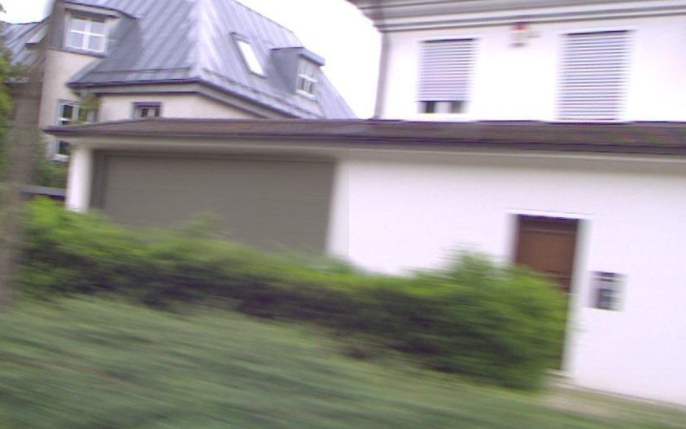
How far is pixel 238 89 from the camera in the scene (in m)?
23.4

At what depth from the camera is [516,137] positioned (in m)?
13.0

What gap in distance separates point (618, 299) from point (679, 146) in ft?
6.97

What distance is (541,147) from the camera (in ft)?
38.5

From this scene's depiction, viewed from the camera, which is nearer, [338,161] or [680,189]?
[680,189]

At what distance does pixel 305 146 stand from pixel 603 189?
4822mm

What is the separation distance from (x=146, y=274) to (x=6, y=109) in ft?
53.6

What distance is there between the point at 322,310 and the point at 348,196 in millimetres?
7118

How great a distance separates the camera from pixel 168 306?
7.35m

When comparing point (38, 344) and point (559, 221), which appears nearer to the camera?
point (38, 344)

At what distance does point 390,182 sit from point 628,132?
12.2ft

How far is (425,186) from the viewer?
1305cm

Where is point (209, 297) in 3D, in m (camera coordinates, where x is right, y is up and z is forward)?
(-1.23, -0.74, 7.28)

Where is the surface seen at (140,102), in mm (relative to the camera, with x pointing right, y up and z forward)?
(-5814, 3058, 22714)

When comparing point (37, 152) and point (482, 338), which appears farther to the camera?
point (482, 338)

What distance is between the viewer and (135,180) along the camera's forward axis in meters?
16.6

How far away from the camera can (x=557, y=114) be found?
45.1 feet

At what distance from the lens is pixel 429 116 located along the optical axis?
56.7 feet

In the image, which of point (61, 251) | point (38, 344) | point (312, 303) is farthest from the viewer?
point (61, 251)

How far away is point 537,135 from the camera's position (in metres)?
12.9

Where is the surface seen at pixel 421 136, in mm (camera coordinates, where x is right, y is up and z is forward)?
(1270, 1228, 13529)

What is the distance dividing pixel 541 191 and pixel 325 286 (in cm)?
625

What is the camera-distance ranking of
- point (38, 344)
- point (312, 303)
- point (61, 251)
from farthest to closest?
point (61, 251) → point (312, 303) → point (38, 344)
